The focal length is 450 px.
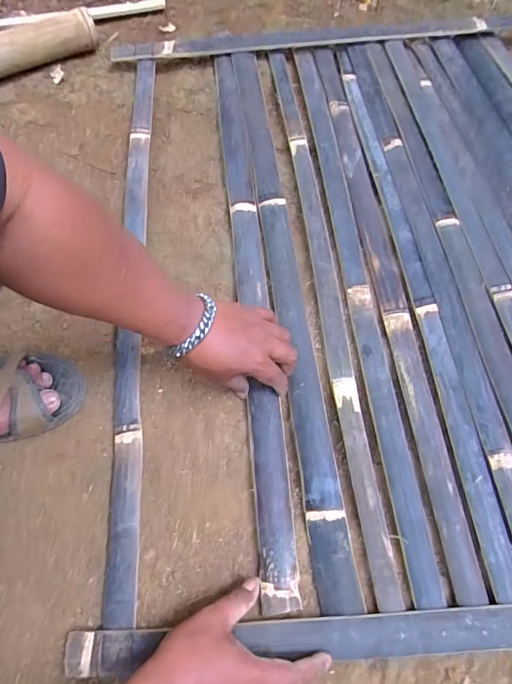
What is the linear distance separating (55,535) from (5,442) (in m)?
0.128

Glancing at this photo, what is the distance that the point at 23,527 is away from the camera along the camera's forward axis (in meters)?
0.498

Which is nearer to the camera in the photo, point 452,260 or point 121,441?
point 121,441

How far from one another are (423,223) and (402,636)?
1.573 ft

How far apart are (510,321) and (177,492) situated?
45.1 centimetres

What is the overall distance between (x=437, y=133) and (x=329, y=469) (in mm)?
523

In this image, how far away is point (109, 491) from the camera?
0.506 meters

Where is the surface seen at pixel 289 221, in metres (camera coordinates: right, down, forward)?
(0.047, -0.170, 0.637)

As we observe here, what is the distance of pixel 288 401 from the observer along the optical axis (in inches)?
21.36

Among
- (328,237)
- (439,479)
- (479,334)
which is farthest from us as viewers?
(328,237)

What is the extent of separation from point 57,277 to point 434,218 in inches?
19.44

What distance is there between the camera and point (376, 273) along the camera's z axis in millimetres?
587

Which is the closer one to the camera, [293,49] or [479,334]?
[479,334]

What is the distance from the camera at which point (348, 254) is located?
0.604 meters

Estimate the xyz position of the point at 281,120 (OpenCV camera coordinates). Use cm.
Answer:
(4.0, -35.6, 72.5)

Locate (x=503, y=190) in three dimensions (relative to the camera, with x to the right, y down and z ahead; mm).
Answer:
(350, -214, 637)

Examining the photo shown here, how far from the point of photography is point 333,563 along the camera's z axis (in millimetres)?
460

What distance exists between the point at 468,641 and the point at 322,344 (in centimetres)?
32.7

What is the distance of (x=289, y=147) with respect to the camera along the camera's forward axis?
68.8 centimetres

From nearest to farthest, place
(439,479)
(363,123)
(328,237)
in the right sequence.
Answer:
(439,479), (328,237), (363,123)

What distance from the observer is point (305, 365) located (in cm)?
54.3

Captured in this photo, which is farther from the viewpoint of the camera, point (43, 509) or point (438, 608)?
point (43, 509)

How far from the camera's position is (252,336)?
0.470m
